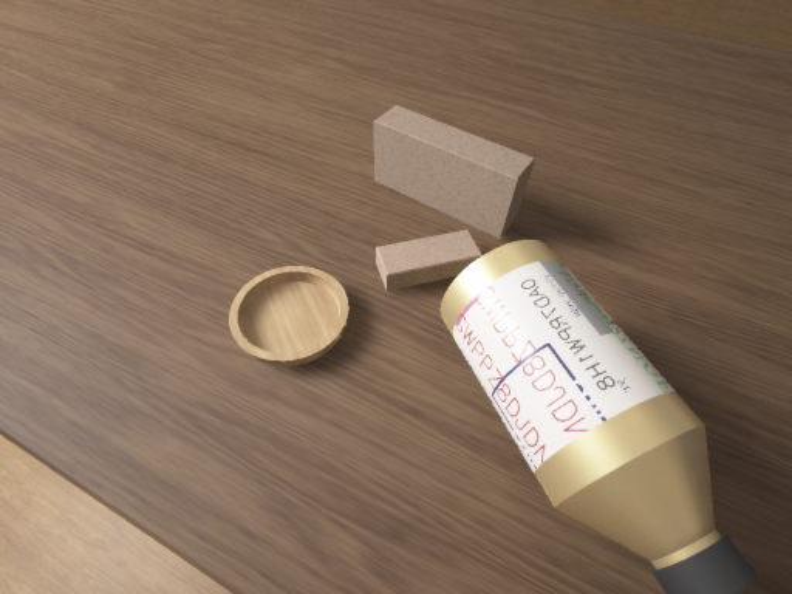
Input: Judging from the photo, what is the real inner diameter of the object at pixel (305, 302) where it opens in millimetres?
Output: 58
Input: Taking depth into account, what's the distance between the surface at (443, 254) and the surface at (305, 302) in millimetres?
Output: 90
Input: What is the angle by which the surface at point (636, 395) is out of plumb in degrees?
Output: 89
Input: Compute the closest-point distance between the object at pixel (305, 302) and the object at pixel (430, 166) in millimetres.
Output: 101
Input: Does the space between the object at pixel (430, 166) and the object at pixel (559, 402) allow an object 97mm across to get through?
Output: no
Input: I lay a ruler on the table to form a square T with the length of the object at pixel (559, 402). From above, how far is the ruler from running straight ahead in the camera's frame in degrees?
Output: 67
